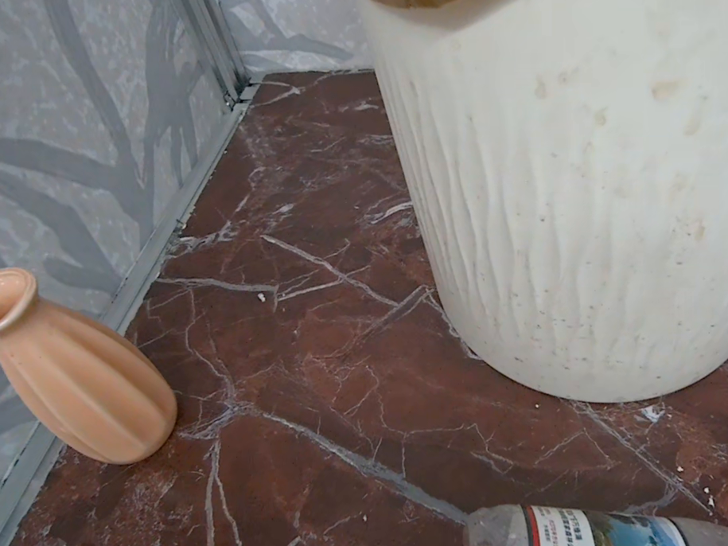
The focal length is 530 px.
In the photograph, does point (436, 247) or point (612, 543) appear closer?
point (612, 543)

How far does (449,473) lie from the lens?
0.978 ft

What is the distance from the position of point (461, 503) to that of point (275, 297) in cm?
20.2

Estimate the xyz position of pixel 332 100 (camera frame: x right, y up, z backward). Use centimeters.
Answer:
(-2.7, 16.1, -56.2)

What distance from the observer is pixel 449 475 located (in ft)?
0.97

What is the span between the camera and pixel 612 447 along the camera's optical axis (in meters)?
0.28

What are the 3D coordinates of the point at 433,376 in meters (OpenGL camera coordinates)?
(0.046, -0.063, -0.339)

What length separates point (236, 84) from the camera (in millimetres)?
662

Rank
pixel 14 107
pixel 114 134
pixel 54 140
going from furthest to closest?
pixel 114 134 > pixel 54 140 > pixel 14 107

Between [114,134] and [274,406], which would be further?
[114,134]

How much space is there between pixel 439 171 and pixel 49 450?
1.034 feet

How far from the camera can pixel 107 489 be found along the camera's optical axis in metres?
0.35

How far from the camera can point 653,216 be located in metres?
0.18

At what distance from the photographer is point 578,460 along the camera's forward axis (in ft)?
0.93

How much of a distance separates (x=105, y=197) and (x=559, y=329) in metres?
0.43

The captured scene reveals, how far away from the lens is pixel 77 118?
49.7cm

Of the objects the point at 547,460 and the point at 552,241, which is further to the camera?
the point at 547,460

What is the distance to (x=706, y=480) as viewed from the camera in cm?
25.9

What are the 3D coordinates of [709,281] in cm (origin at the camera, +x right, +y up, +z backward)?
(14.5, -0.3, -20.7)

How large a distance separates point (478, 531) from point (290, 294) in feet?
0.79

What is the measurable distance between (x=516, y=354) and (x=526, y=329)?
31 millimetres

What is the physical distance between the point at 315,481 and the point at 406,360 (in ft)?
0.30

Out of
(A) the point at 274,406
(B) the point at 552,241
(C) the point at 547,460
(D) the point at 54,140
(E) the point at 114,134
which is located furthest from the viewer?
(E) the point at 114,134
